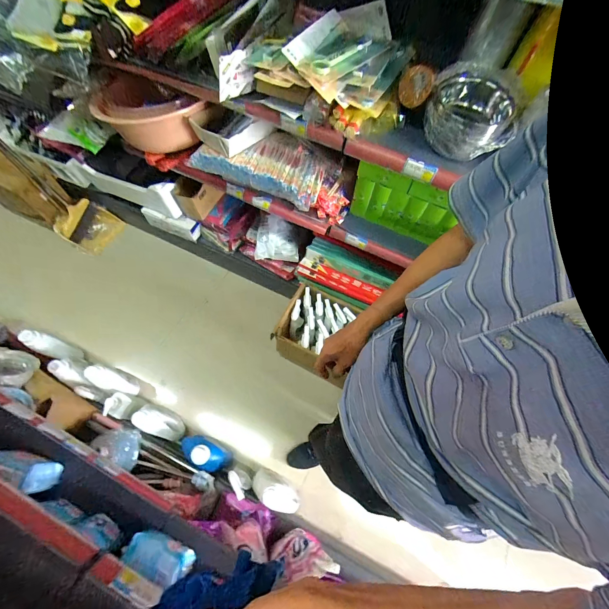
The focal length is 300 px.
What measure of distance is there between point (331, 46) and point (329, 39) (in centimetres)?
1.3

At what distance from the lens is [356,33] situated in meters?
0.682

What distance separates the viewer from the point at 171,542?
0.620 meters

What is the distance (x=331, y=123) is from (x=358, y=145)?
0.258ft

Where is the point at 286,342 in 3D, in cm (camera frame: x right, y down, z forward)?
(-7.1, 15.4, 120.0)

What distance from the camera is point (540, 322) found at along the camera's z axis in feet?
0.610

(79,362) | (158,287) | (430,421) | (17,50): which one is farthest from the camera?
(158,287)

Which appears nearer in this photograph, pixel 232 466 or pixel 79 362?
pixel 232 466

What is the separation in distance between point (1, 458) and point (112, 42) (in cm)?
105.6

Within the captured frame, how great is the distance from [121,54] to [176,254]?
1039 mm

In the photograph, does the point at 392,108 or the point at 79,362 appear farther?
the point at 79,362

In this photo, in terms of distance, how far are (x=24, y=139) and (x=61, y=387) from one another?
4.465ft

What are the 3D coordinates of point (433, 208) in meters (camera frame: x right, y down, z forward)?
(0.380, -0.281, 0.868)

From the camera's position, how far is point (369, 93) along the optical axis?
2.117 ft

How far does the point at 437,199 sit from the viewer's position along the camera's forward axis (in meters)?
0.851

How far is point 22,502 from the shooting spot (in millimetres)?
457

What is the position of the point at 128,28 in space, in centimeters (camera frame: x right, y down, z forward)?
(-45.9, -71.8, 76.8)

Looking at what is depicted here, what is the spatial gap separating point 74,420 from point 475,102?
1498mm

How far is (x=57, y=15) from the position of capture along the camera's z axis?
2.525ft

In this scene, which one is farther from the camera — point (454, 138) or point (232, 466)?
point (232, 466)

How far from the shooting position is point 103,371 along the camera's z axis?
112.6 centimetres

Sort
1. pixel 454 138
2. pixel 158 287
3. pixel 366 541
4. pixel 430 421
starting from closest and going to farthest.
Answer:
1. pixel 430 421
2. pixel 454 138
3. pixel 366 541
4. pixel 158 287

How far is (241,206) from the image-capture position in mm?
1305
